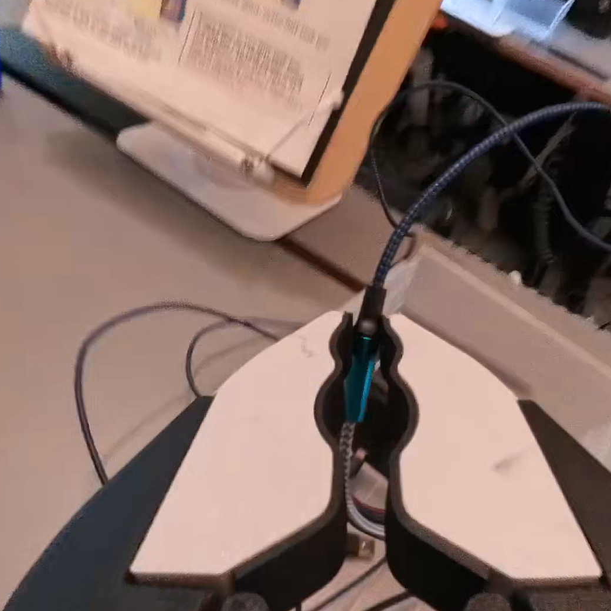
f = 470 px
**In this image, which is closer: the spot at x=549, y=356 or the spot at x=591, y=133?**
The spot at x=549, y=356.

**How far do you reckon the spot at x=394, y=398 is from the spot at x=304, y=261 in centimeters? A rough figure will do.**
42 centimetres.

**How far away from the viewer does the spot at x=512, y=94 sit in centimeters? A rough figure will do.**
155 centimetres.

**How far is the spot at x=430, y=389 from me, looking through this camera in centimeters? A rough figure will do.**
9 centimetres.

**what depth is the spot at x=304, y=261 at
[centimeters] A rough figure will do.**
51 centimetres.

